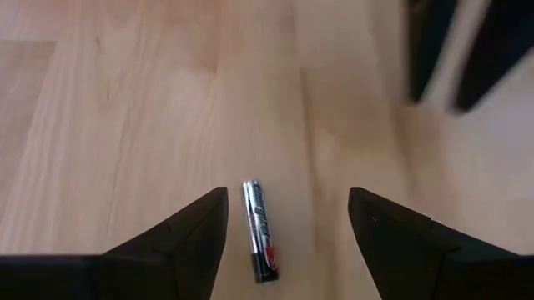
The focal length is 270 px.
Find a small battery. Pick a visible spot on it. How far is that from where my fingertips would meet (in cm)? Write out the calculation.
Where the fingertips would meet: at (294, 200), depth ≈ 11.0 cm
Small battery: at (264, 263), depth ≈ 12.3 cm
Forward = object depth - fingertip depth = 12.3 - 11.0 = 1.3 cm
Right of the fingertips ≈ -1.2 cm
Down from the fingertips ≈ 3.1 cm
Distance = √(forward² + right² + down²) = √(1.3² + (-1.2)² + 3.1²) = 3.6 cm
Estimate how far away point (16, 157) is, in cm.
13.7
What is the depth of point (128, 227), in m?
0.128
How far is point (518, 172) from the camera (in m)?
0.151
